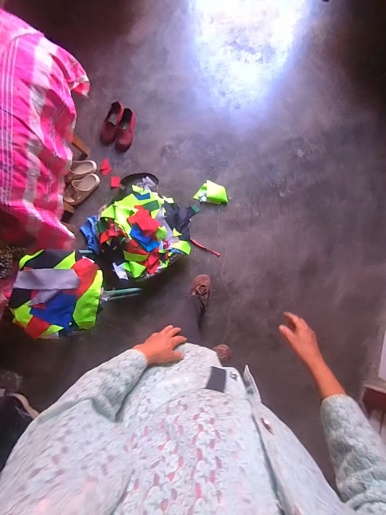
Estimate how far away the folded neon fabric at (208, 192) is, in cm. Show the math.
Edge pixels: (192, 197), (227, 197)
Real size across the view ≈ 18.5 cm
Size in the image = 227 − 192 = 35 px
Focal length ≈ 220 px
Depth = focal length × real size / size in the image = 220 × 18.5 / 35 = 116.3 cm
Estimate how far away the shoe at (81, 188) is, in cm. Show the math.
Edge pixels: (66, 203), (95, 174)
Real size across the view ≈ 21.1 cm
Size in the image = √((95 − 66)² + (203 − 174)²) = 41 px
Depth = focal length × real size / size in the image = 220 × 21.1 / 41 = 113.2 cm
